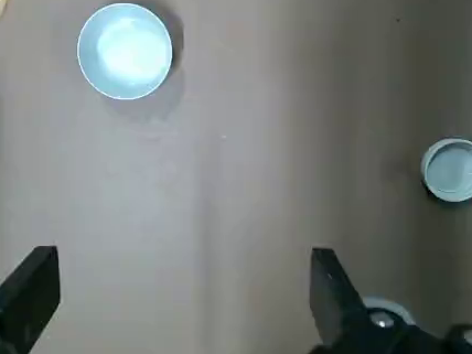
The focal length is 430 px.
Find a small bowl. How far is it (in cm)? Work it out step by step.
Pixel: (124, 51)
Opposite edges: (124, 3), (124, 99)
Span in the image = 99 - 3 = 96 px
Actual span ≈ 12.3 cm
Distance from the camera = focal length * actual span / span in the image = 430 * 12.3 / 96 = 55.1 cm
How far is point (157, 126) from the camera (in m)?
0.590
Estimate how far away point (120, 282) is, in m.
0.625
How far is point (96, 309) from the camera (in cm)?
63.2
